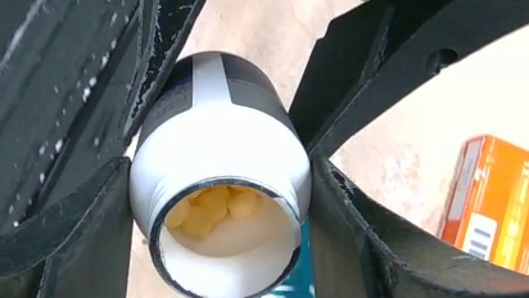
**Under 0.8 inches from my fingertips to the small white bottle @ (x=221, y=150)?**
No

